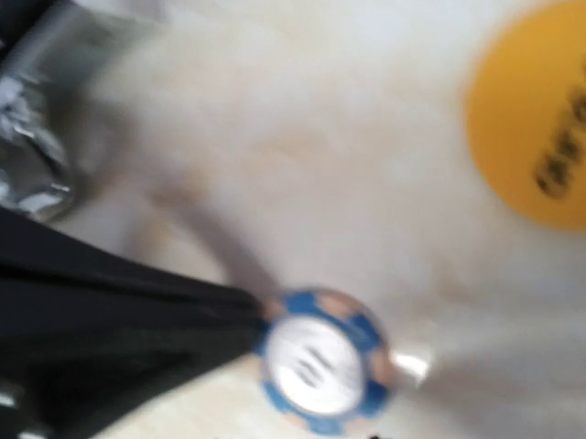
Tell me which of the surface at (x=134, y=35) and the surface at (x=118, y=296) is more distant from the lens. the surface at (x=134, y=35)
In this image, which is closer: the surface at (x=119, y=308) or the surface at (x=233, y=387)? the surface at (x=119, y=308)
Between the surface at (x=554, y=69) and the surface at (x=276, y=176), which is further from where the shot was taken? the surface at (x=276, y=176)
From where this photo was taken, how far away is the surface at (x=290, y=144) in mm? A rough figure will do. Write numbers in words. one hundred eighteen millimetres
